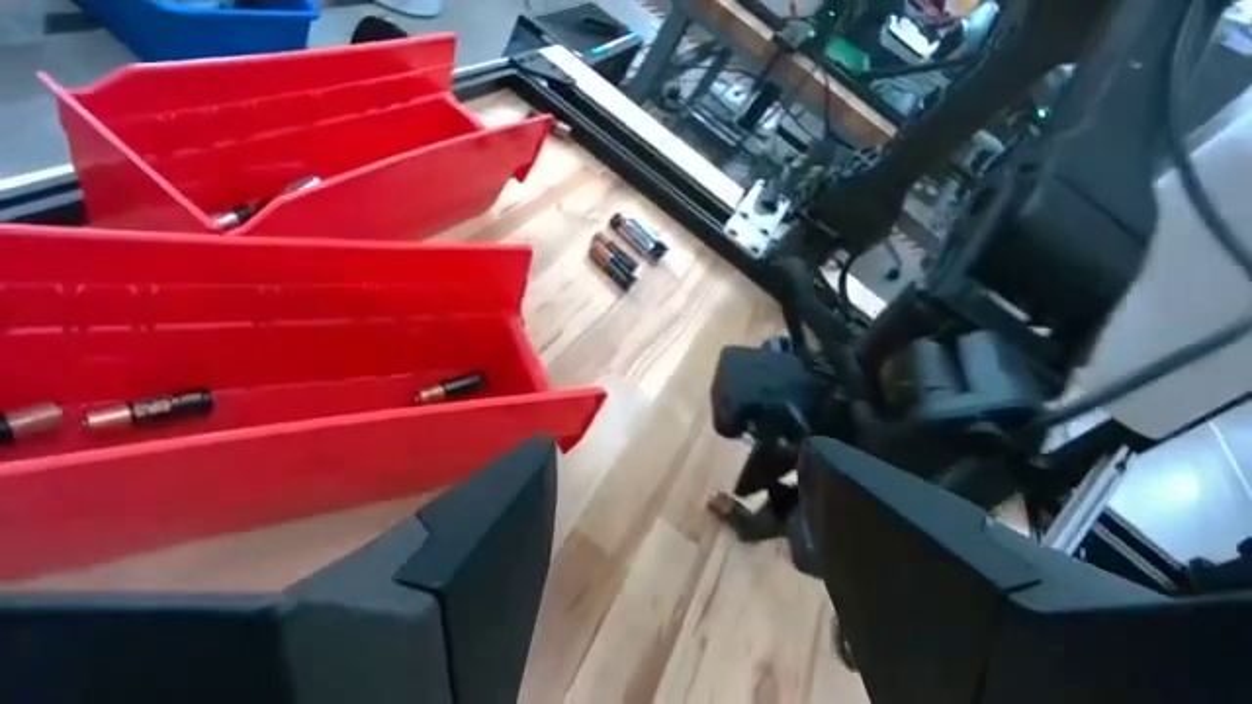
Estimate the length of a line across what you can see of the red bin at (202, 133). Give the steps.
Actual span: about 28.3 cm
Opposite edges: (76, 171), (549, 124)
Apparent span = sqrt((549 - 76)^2 + (171 - 124)^2) = 475 px
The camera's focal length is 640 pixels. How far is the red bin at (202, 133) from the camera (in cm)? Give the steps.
Distance = focal length * actual span / apparent span = 640 * 28.3 / 475 = 38.1 cm
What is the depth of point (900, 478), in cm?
8.8
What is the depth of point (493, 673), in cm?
7.3
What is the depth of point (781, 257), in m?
0.67
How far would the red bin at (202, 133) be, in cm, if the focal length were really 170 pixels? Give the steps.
Distance = focal length * actual span / apparent span = 170 * 28.3 / 475 = 10.1 cm
